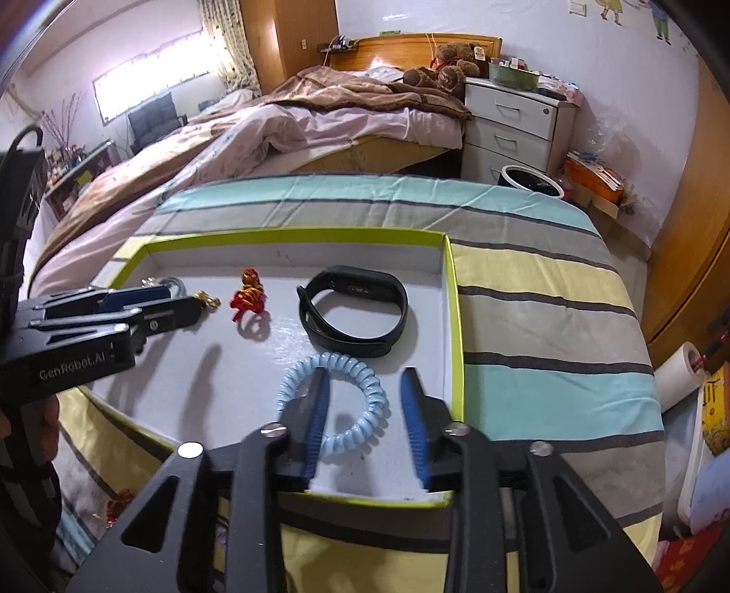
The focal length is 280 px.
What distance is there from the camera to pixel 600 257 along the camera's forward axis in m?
0.19

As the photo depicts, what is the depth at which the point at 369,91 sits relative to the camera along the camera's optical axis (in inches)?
37.59

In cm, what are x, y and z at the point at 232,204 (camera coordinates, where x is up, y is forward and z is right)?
(12.1, 29.2, -15.5)

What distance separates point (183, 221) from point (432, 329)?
31.9cm

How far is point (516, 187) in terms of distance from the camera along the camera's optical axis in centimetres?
75.1

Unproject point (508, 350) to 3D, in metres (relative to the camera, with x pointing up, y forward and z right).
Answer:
(-0.026, 0.147, 0.085)

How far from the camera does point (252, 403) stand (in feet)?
0.46

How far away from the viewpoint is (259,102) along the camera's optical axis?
4.739ft

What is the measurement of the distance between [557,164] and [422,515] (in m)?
1.30

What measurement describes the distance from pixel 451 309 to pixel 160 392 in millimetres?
186

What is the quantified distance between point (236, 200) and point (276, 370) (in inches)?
9.44

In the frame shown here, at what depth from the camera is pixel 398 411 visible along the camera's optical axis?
13.2 centimetres

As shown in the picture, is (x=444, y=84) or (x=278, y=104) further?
(x=444, y=84)

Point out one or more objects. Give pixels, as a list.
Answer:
- band (353, 310)
- blue coil (335, 402)

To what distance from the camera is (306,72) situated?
60.01 inches

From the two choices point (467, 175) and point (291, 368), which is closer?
point (291, 368)

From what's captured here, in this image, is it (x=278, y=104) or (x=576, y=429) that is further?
(x=278, y=104)

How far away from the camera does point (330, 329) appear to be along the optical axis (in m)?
0.15
